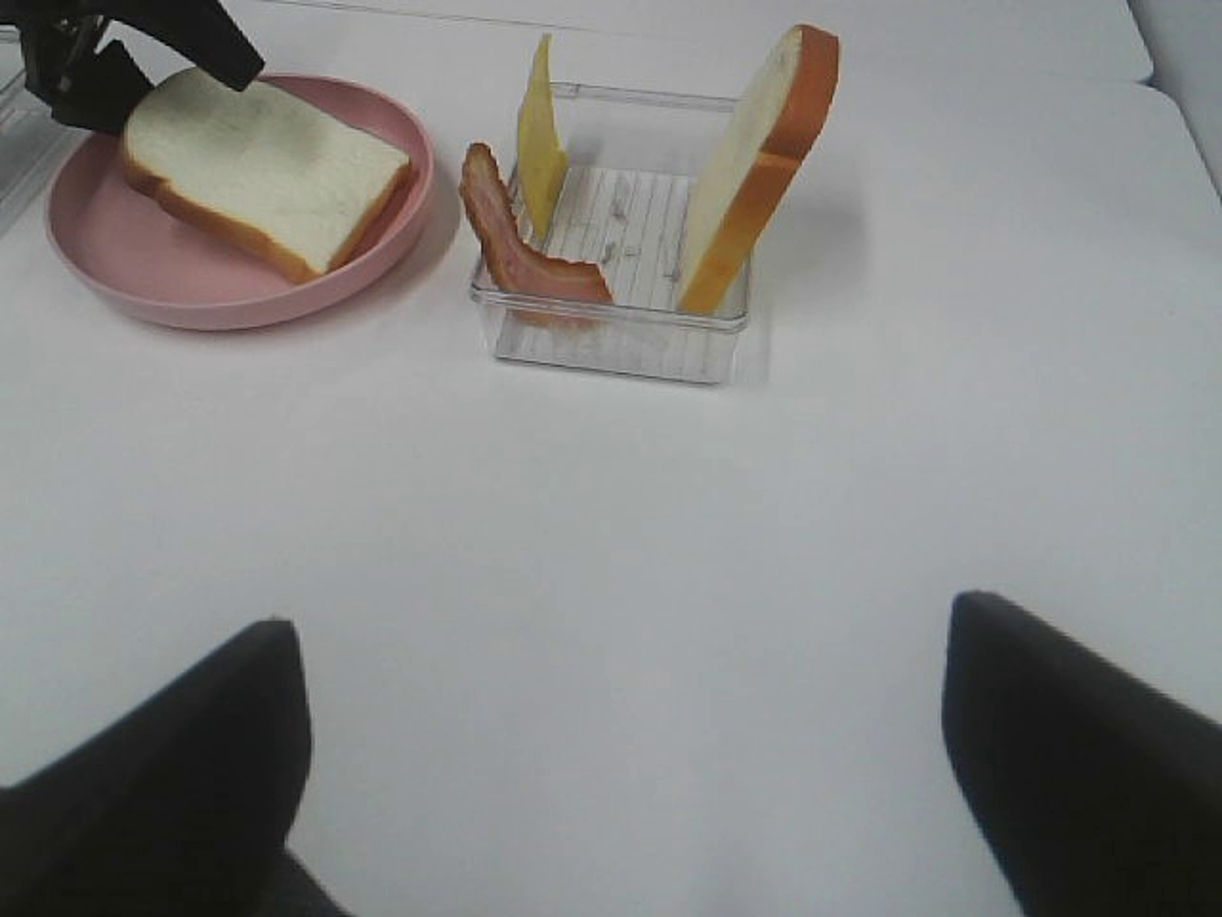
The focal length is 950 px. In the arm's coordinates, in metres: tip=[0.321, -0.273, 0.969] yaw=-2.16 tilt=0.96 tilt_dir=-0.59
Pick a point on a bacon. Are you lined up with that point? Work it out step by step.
Bacon: at (520, 268)
Spot straight below the gripper: below the image
Offset right in the image ≈ -0.034 m
Offset up in the image ≈ 0.284 m
Image right, in the arm's axes = (cos(yaw), sin(yaw)) = (cos(-2.16), sin(-2.16)) = (-0.556, -0.831)
Image up, in the arm's axes = (-sin(yaw), cos(yaw)) = (0.831, -0.556)
Move = offset right × image right + offset up × image up = -0.034 × (-0.556, -0.831) + 0.284 × (0.831, -0.556) = (0.255, -0.130) m
New position = tip + move = (0.321, -0.273) + (0.255, -0.130) = (0.576, -0.403) m
Distance to move = √(0.255² + (-0.130)²) = 0.286 m
Lined up (within 0.02 m)? 0.286 ≥ 0.02, so no
